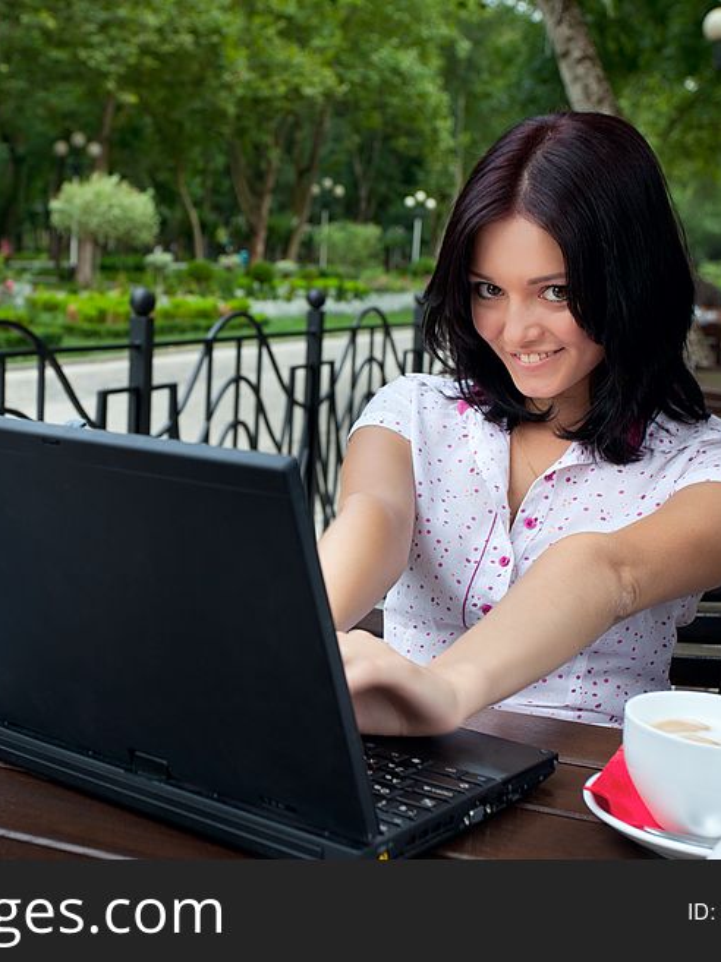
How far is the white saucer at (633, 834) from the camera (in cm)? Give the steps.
Opposite edges: (584, 785), (703, 858)
Real size ≈ 10.1 cm
Size in pixels = sqrt((703 - 584)^2 + (858 - 785)^2) = 140 px
Focal length ≈ 1340 px
Depth = focal length * real size / size in pixels = 1340 * 10.1 / 140 = 96.7 cm
